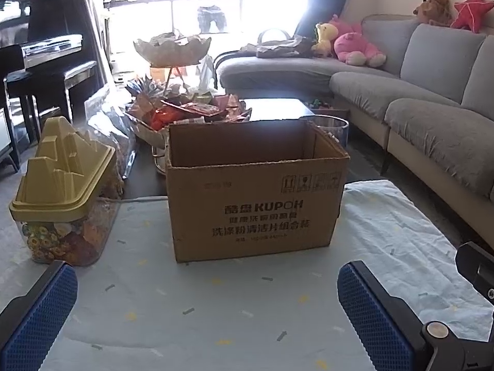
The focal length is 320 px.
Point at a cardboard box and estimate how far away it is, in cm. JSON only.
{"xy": [252, 194], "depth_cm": 38.2}
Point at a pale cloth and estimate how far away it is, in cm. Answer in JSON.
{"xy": [211, 364], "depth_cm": 28.7}
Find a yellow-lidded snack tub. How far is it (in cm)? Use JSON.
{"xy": [64, 194], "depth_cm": 38.8}
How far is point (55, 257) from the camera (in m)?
0.42
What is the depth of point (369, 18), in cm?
243.0
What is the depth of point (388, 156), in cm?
141.5
